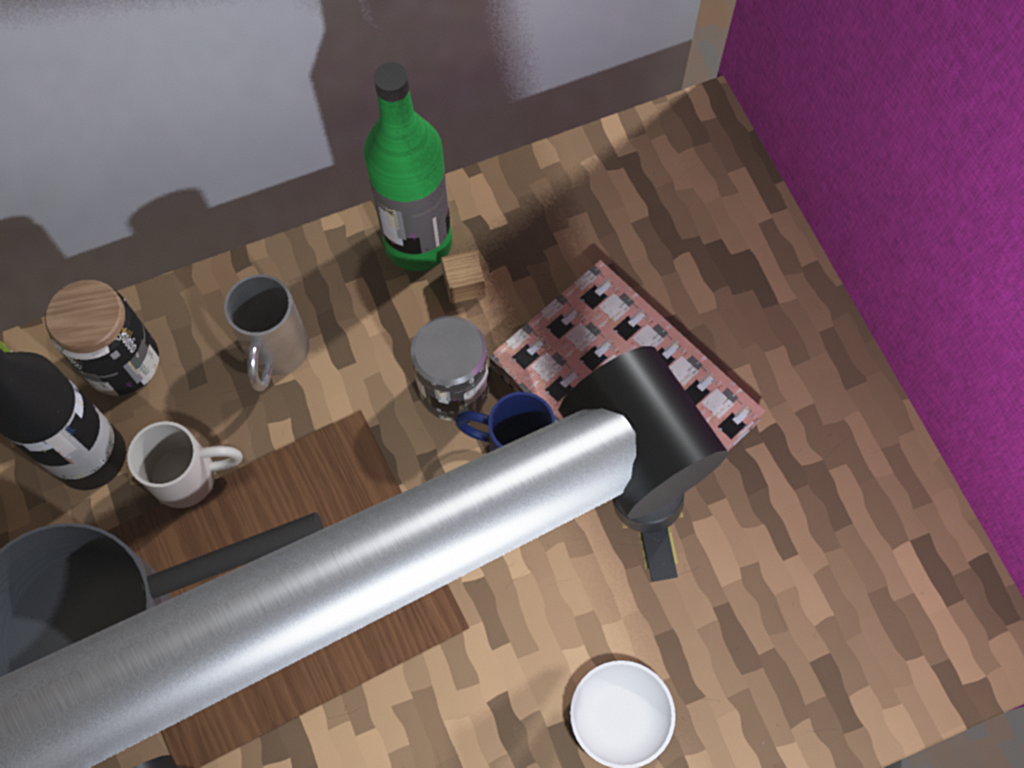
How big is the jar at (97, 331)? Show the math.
Actual span: about 13.4 cm
Edge pixels: (59, 290), (146, 383)
Span in pixels = sqrt((146 - 59)^2 + (383 - 290)^2) = 127 px
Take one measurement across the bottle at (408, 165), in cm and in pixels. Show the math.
Actual span: about 7.3 cm
Edge pixels: (368, 174), (442, 158)
Span in pixels = sqrt((442 - 368)^2 + (174 - 158)^2) = 76 px
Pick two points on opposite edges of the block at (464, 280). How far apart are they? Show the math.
Actual span: about 5.1 cm
Edge pixels: (458, 254), (469, 299)
Span in pixels = sqrt((469 - 458)^2 + (299 - 254)^2) = 46 px
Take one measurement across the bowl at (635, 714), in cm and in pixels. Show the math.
Actual span: about 9.7 cm
Edge pixels: (571, 714), (674, 714)
Span in pixels = 674 - 571 = 103 px
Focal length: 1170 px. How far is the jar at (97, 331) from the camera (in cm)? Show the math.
Depth = focal length * actual span / span in pixels = 1170 * 13.4 / 127 = 123.4 cm
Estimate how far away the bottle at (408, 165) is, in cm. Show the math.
Depth = focal length * actual span / span in pixels = 1170 * 7.3 / 76 = 112.4 cm
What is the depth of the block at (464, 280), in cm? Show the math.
Depth = focal length * actual span / span in pixels = 1170 * 5.1 / 46 = 129.7 cm
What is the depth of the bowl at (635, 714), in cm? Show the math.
Depth = focal length * actual span / span in pixels = 1170 * 9.7 / 103 = 110.2 cm
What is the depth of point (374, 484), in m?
1.200
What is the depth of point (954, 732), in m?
1.110
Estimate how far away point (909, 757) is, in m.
1.678
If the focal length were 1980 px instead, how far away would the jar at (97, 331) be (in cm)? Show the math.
Depth = focal length * actual span / span in pixels = 1980 * 13.4 / 127 = 208.9 cm
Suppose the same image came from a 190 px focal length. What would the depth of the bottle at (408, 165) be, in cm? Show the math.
Depth = focal length * actual span / span in pixels = 190 * 7.3 / 76 = 18.2 cm
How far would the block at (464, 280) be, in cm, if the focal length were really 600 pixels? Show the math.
Depth = focal length * actual span / span in pixels = 600 * 5.1 / 46 = 66.5 cm
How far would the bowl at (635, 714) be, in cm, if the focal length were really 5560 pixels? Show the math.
Depth = focal length * actual span / span in pixels = 5560 * 9.7 / 103 = 523.6 cm
